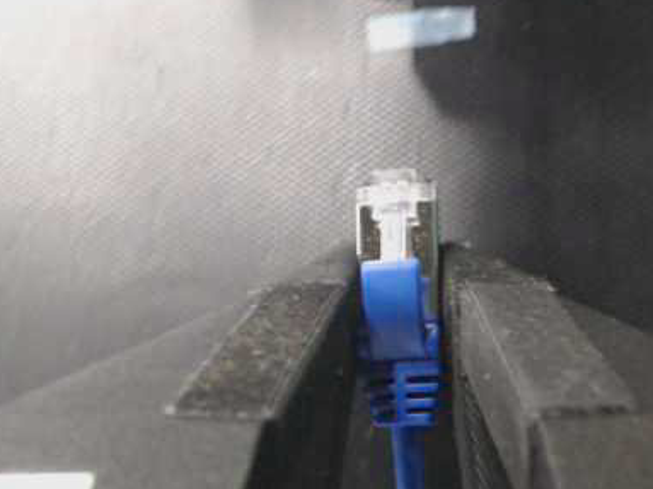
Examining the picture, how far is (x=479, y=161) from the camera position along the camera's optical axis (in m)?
0.155

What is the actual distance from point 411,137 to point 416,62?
0.44 inches

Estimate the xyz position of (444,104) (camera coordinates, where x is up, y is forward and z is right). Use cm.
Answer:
(2.0, 15.7, 1.7)

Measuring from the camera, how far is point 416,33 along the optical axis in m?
0.159

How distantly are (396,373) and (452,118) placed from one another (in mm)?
37

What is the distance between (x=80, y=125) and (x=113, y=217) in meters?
0.015

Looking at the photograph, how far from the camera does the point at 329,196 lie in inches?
6.13

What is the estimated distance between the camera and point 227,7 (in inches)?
6.40

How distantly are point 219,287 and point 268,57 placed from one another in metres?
0.034

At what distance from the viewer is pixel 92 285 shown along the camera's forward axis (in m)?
0.157

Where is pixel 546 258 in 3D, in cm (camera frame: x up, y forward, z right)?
(-0.2, 15.1, 3.0)

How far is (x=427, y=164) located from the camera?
155 millimetres

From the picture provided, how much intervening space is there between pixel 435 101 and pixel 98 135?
0.049 metres

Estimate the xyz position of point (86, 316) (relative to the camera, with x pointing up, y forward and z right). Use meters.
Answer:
(-0.010, 0.156, -0.033)

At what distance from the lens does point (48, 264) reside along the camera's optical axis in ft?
0.520

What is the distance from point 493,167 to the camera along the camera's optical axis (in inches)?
6.08

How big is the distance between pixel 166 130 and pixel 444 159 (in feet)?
0.131

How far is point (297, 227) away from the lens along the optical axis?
155mm
